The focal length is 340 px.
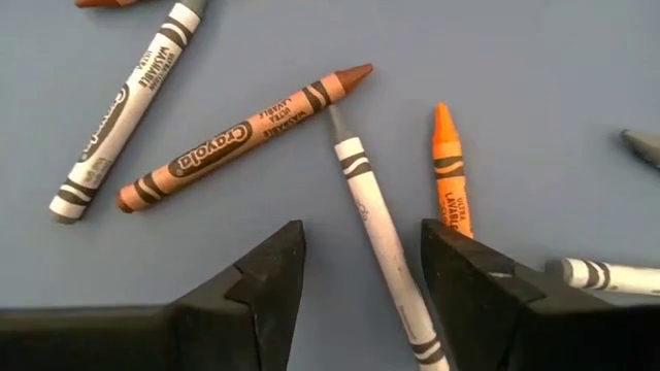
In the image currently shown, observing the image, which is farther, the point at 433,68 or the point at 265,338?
the point at 433,68

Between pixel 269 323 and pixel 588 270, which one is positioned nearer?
pixel 269 323

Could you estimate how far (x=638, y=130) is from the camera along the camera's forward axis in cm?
10.6

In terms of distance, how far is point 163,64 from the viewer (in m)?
0.104

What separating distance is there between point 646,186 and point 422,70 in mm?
80

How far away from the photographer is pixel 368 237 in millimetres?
106

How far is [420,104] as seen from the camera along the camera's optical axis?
0.108 meters

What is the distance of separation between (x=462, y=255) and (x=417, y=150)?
0.130 ft

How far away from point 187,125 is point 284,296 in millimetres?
64

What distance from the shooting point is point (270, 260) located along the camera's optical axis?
0.078m

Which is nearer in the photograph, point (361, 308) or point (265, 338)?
point (265, 338)

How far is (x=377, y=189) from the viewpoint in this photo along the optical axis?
104 mm

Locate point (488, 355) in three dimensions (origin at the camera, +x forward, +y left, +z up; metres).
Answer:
(0.069, -0.033, -0.035)

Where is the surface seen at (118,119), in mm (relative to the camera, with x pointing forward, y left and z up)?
(102, 64, 20)

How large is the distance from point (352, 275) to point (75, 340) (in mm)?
79

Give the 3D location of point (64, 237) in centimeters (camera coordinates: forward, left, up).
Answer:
(10.8, 8.5, -1.7)

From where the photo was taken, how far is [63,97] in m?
0.110

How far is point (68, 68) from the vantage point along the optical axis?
111 millimetres

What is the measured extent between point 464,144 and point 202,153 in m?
0.082

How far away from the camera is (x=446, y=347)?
10.5 centimetres

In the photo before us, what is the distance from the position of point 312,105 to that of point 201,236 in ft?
0.178
